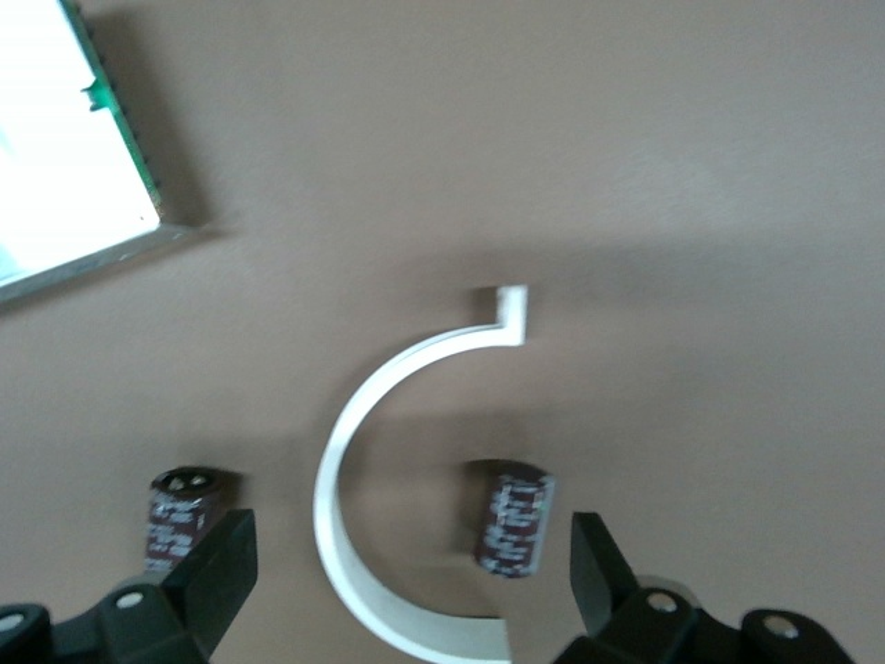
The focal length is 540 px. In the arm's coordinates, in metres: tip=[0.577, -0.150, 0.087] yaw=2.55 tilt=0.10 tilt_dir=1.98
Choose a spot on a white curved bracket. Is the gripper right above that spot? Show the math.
White curved bracket: pixel (434, 637)
Where the gripper would land: (408, 440)
Offset right in the picture ≈ 0.009 m
Offset up in the picture ≈ -0.095 m
Picture right, in the arm's axes = (cos(yaw), sin(yaw)) = (cos(2.55), sin(2.55)) = (-0.830, 0.558)
Picture up, in the arm's axes = (-sin(yaw), cos(yaw)) = (-0.558, -0.830)
Move = offset right · picture right + offset up · picture up = 0.009 · (-0.830, 0.558) + (-0.095) · (-0.558, -0.830) = (0.046, 0.084) m
Target = tip + move = (0.577, -0.150) + (0.046, 0.084) = (0.623, -0.066) m
Distance to move = √(0.046² + 0.084²) = 0.096 m
Lined up (within 0.02 m)? 0.096 ≥ 0.02, so no
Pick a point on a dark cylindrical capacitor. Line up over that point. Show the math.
Dark cylindrical capacitor: pixel (512, 536)
Where the gripper would land: (408, 440)
Offset right in the picture ≈ 0.045 m
Offset up in the picture ≈ -0.038 m
Picture right, in the arm's axes = (cos(yaw), sin(yaw)) = (cos(2.55), sin(2.55)) = (-0.830, 0.558)
Picture up, in the arm's axes = (-sin(yaw), cos(yaw)) = (-0.558, -0.830)
Move = offset right · picture right + offset up · picture up = 0.045 · (-0.830, 0.558) + (-0.038) · (-0.558, -0.830) = (-0.016, 0.057) m
Target = tip + move = (0.577, -0.150) + (-0.016, 0.057) = (0.561, -0.093) m
Distance to move = √((-0.016)² + 0.057²) = 0.059 m
Lined up before moving (within 0.02 m)? 0.059 ≥ 0.02, so no
